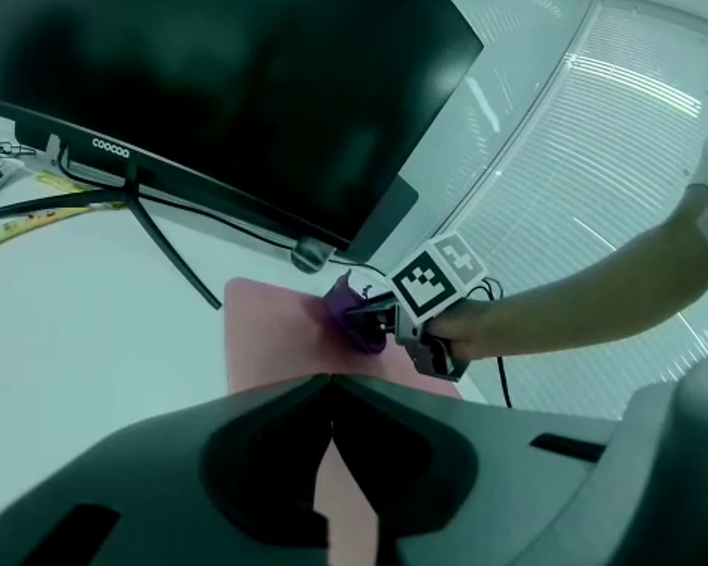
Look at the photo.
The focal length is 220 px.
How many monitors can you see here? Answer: There is one monitor.
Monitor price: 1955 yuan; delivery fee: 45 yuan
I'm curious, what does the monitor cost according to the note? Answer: The note gives the monitor's price as 1955 yuan.
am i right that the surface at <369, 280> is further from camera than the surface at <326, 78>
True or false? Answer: True.
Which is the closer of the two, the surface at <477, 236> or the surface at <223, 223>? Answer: surface at <223, 223>
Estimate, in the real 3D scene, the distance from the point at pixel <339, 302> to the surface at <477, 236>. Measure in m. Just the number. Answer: 0.543
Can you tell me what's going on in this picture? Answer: A person's arm reaches in from the right, holding a gripper device with a black-and-white marker block on it, and the gripper is at a purple object on a pink mat. A large black monitor stands behind it on a white table, and there are window blinds on the right. The dark jaws of another gripper show at the bottom.
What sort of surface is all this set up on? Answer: It's set up on a white tabletop, with a pink mat covering part of it.
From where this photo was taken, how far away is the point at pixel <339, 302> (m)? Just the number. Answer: 0.355
